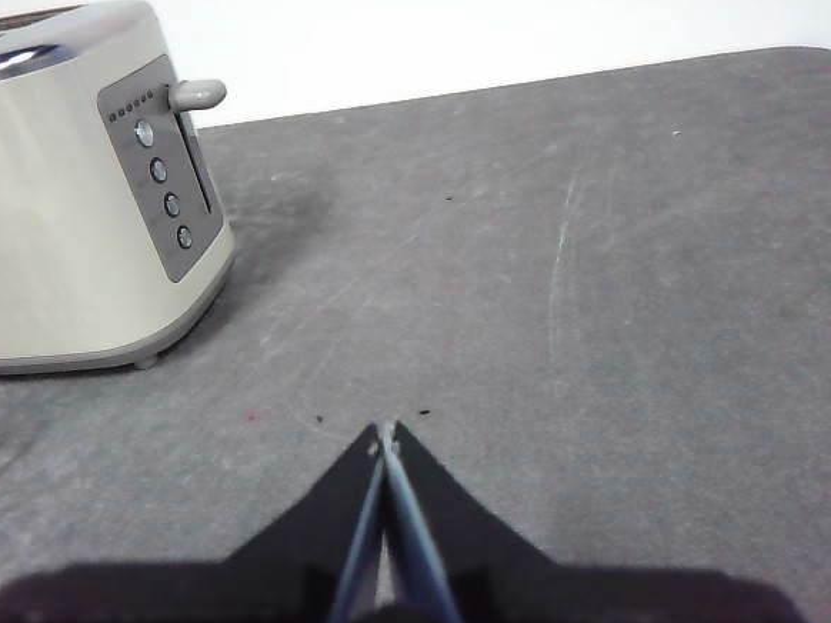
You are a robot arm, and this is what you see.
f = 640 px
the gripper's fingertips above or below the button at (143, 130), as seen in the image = below
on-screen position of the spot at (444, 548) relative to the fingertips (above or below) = below
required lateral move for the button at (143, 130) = left
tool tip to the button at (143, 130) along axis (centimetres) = 25.4
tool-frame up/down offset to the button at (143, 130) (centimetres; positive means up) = 3.9
